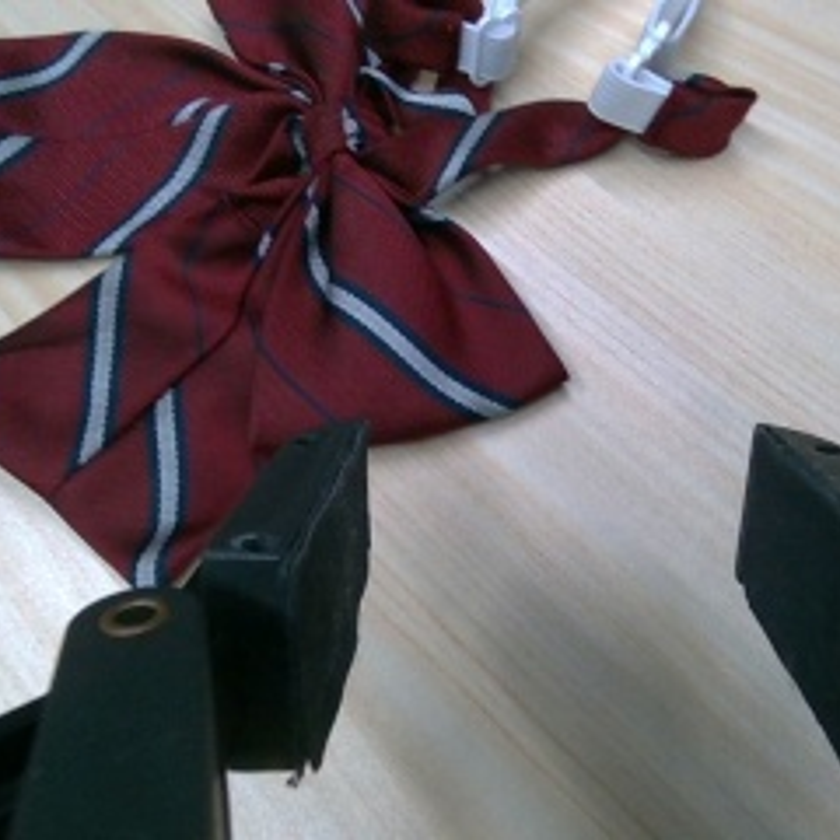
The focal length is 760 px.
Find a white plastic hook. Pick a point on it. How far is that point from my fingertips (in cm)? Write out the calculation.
Where the fingertips would meet: pixel (541, 464), depth ~ 11.2 cm
White plastic hook: pixel (491, 36), depth ~ 15.3 cm
Forward = object depth - fingertip depth = 15.3 - 11.2 = 4.1 cm
Right of the fingertips ~ -0.7 cm
Down from the fingertips ~ -8.4 cm
Distance = sqrt(forward**2 + right**2 + down**2) = sqrt(4.1**2 + (-0.7)**2 + (-8.4)**2) = 9.4 cm
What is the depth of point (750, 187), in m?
0.16
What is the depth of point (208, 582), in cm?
6.7
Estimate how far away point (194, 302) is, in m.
0.15
